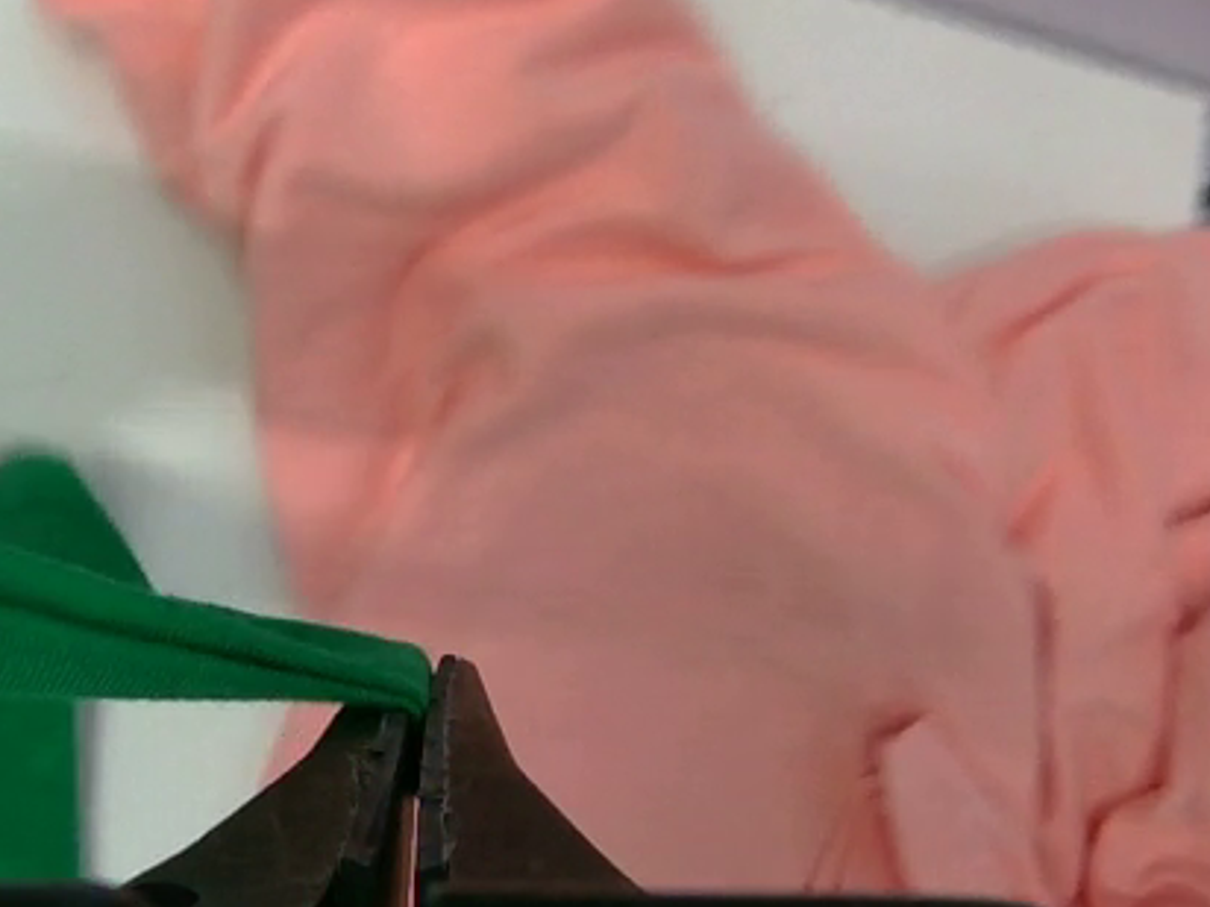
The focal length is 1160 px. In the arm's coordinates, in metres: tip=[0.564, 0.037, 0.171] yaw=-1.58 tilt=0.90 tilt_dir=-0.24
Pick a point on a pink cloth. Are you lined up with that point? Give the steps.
Pink cloth: pixel (850, 576)
Spot straight below the gripper: (287, 610)
Error right in the image ≈ 0.148 m
Error up in the image ≈ 0.008 m
Image right, in the arm's axes = (cos(yaw), sin(yaw)) = (cos(-1.58), sin(-1.58)) = (-0.009, -1.000)
Image up, in the arm's axes = (-sin(yaw), cos(yaw)) = (1.000, -0.009)
Move = error right × image right + error up × image up = 0.148 × (-0.009, -1.000) + 0.008 × (1.000, -0.009) = (0.007, -0.148) m
New position = tip + move = (0.564, 0.037) + (0.007, -0.148) = (0.571, -0.111) m
Length of the move = √(0.007² + (-0.148)²) = 0.148 m
Lined up (within 0.02 m)? 0.148 ≥ 0.02, so no
